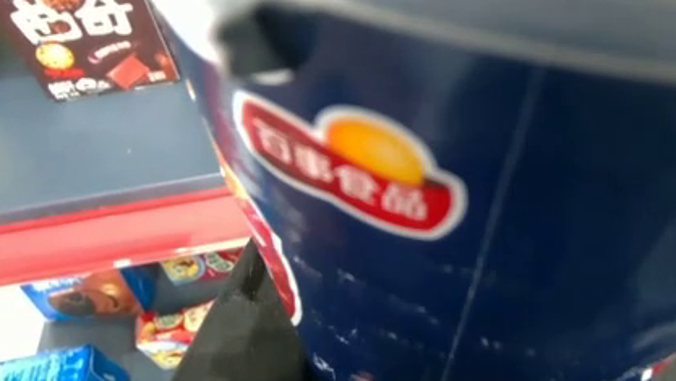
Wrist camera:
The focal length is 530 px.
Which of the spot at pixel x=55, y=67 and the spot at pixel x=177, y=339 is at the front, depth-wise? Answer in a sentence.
From the camera's viewpoint, the closer of the spot at pixel x=55, y=67 and the spot at pixel x=177, y=339 is the spot at pixel x=55, y=67.
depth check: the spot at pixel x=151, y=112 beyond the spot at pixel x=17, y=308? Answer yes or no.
No.
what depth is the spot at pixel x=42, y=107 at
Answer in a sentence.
From the viewpoint of this photo, the spot at pixel x=42, y=107 is 412 millimeters away.
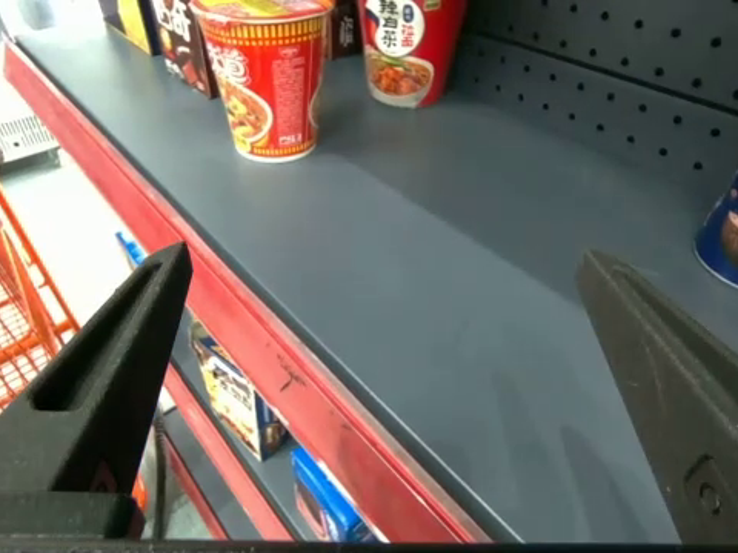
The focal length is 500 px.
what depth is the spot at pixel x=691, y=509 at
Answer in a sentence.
From the viewpoint of this photo, the spot at pixel x=691, y=509 is 85 millimeters away.
